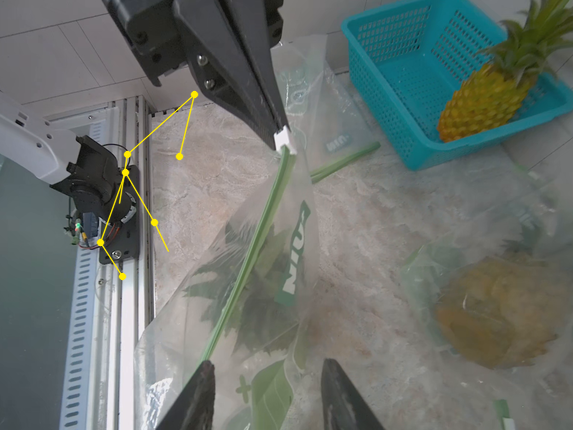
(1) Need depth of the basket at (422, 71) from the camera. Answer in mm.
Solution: The camera is 627 mm from the basket at (422, 71).
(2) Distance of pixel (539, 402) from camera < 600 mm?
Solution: yes
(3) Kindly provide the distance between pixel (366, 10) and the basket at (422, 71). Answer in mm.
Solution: They're about 186 mm apart.
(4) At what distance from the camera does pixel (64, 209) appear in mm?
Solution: About 491 mm.
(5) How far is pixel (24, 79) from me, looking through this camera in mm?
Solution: Roughly 533 mm from the viewpoint.
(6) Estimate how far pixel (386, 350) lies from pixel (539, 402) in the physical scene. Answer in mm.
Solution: About 199 mm, straight-line.
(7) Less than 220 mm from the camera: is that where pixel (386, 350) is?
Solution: no
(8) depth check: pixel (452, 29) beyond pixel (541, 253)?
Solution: yes
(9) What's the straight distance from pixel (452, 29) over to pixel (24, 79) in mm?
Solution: About 940 mm.
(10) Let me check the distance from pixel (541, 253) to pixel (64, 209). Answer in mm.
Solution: It's about 820 mm.
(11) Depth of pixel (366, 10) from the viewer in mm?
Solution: 609 mm or so.
